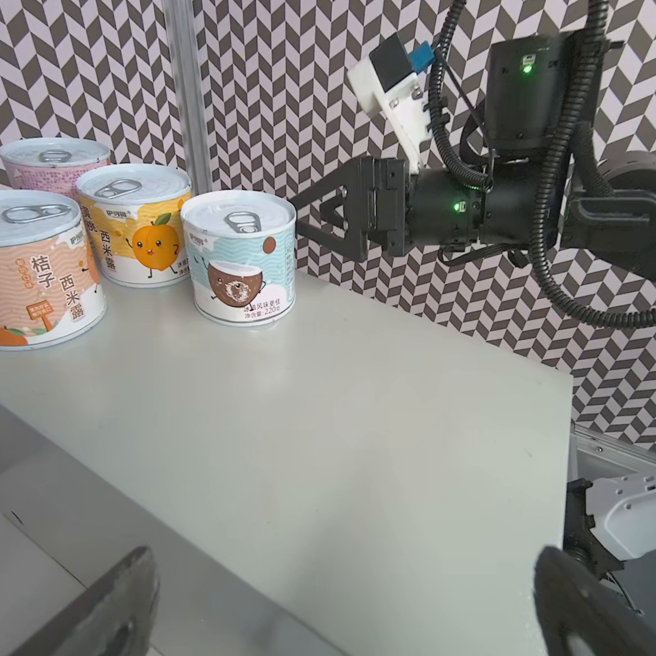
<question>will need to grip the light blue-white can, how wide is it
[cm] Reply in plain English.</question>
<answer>From the image, the width of the light blue-white can is estimated at 7.0cm.</answer>
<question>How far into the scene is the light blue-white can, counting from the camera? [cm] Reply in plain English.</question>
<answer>From where the picture was taken, the light blue-white can is about 24.2cm away.</answer>
